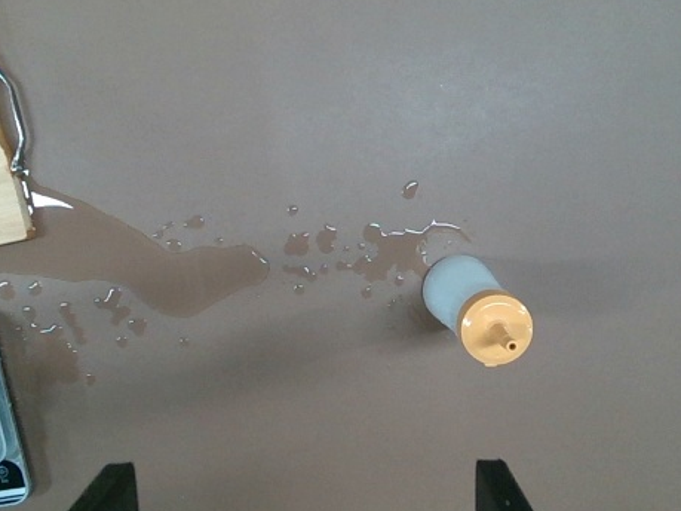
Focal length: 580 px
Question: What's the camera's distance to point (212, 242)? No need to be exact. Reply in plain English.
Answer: Looking through the camera, point (212, 242) is about 57 cm away.

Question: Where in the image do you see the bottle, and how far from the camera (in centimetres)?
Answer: (475, 306), 42 cm

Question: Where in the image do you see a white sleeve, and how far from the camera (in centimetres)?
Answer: I can't find the white sleeve in this picture.

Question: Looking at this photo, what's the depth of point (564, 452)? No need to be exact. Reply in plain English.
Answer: Point (564, 452) appears at a camera distance of 60 cm.

